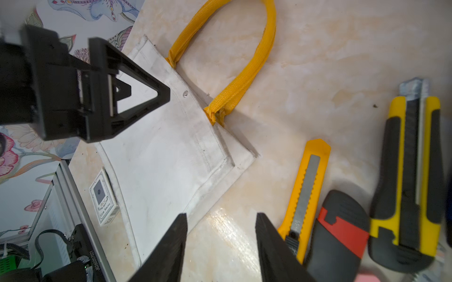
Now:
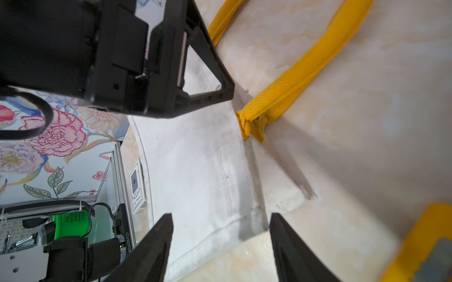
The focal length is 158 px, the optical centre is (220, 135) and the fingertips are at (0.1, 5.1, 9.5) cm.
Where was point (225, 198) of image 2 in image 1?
[204, 164]
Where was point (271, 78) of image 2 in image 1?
[224, 85]
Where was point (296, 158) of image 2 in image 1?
[246, 134]
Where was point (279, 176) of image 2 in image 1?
[237, 147]
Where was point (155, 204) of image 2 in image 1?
[129, 205]
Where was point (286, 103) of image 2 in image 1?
[236, 100]
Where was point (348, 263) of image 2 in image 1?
[279, 187]
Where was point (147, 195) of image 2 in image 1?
[118, 200]
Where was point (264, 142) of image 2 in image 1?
[225, 127]
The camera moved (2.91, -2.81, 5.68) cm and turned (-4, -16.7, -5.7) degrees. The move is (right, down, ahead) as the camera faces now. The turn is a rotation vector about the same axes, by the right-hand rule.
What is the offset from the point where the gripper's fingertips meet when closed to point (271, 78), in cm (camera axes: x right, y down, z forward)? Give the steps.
In image 1: (224, 85)
Lens distortion: small
With the camera's turn undone = (224, 85) rotated by (4, 16.7, 5.7) degrees = (279, 72)
Shift in x = 279 − 271 = 8 px, too small to triangulate
Depth ≈ 17.0 cm
Right of the camera ≈ 5.5 cm
Down from the camera ≈ -5.7 cm
From the fingertips = (right, down, depth) − fingertips = (5.5, -5.7, 17.0) − (0.1, 5.1, 9.5) = (5.4, -10.8, 7.5) cm
Would the fingertips close on that exact spot? no
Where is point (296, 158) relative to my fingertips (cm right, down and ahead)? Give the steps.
In image 1: (246, 134)
Lens distortion: small
With the camera's turn undone = (246, 134) rotated by (4, 16.7, 5.7) degrees = (298, 128)
Shift in y = 128 − 158 = -30 px
Pixels from centre = 128 − 135 = -7 px
Depth = (focal length × move down − pixels from centre × move ahead) / shift = (158 × (-2.81) − (-7) × 5.68) / (-30) = (-443.98 − (-39.76)) / (-30) = -404.22 / (-30) = 13.5 cm
Right of the camera ≈ 6.5 cm
Down from the camera ≈ 1.8 cm
From the fingertips = (right, down, depth) − fingertips = (6.5, 1.8, 13.5) − (0.1, 5.1, 9.5) = (6.4, -3.3, 4.0) cm
Would the fingertips close on that exact spot? no
